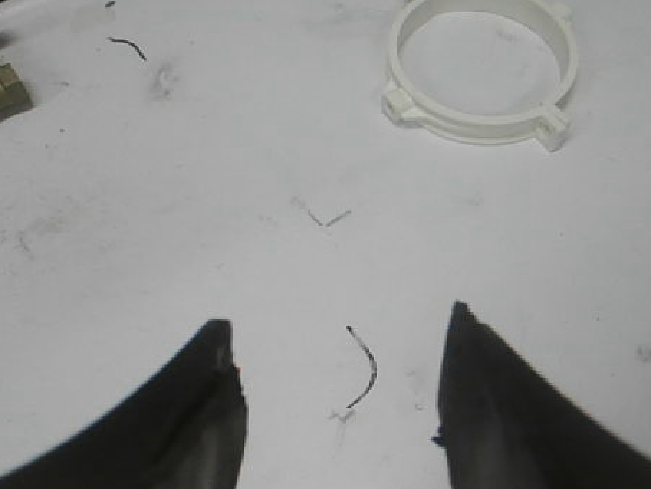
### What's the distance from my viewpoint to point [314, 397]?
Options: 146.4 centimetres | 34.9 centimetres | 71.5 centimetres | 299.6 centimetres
34.9 centimetres

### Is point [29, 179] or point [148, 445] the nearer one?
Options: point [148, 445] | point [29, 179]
point [148, 445]

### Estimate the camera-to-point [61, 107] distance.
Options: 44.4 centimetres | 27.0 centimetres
44.4 centimetres

